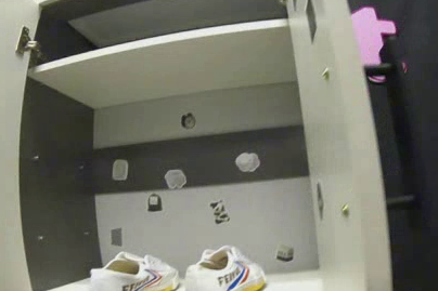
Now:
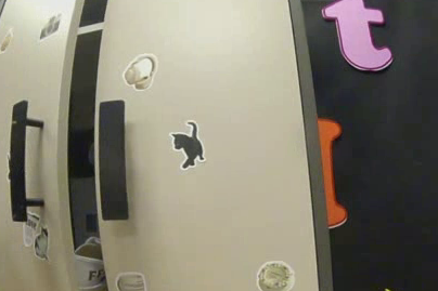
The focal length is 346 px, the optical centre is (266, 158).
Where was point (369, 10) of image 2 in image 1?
[381, 21]
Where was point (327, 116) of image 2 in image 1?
hidden
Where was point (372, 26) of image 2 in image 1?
[385, 37]
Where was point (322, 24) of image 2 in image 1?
hidden
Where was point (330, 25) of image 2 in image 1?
hidden
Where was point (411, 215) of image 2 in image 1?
[426, 224]
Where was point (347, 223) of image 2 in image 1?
hidden
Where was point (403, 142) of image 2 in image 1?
[418, 152]
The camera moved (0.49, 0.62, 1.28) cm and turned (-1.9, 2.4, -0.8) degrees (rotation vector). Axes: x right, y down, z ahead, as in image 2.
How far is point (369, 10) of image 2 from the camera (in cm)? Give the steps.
Same point in image 1: (381, 21)
Lens distortion: too large to triangulate
Estimated depth ≈ 95.8 cm
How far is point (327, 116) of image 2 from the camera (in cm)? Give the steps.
Same point in image 1: hidden, so can't triangulate
Estimated depth ≈ 90.2 cm
